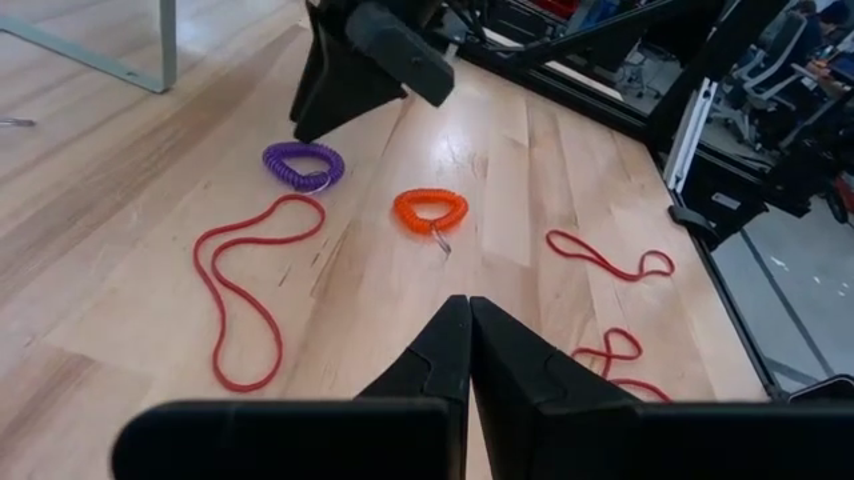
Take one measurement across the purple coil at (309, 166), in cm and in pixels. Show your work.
Actual size ≈ 5.2 cm
Edges: (267, 166), (343, 166)
Size in pixels = 343 − 267 = 76 px
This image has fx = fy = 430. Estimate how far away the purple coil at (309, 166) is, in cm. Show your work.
Distance = focal length × actual size / size in pixels = 430 × 5.2 / 76 = 29.4 cm
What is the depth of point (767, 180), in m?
0.644
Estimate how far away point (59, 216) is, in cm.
20.9
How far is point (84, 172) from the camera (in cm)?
23.2
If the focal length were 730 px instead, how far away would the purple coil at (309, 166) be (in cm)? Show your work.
Distance = focal length × actual size / size in pixels = 730 × 5.2 / 76 = 49.9 cm
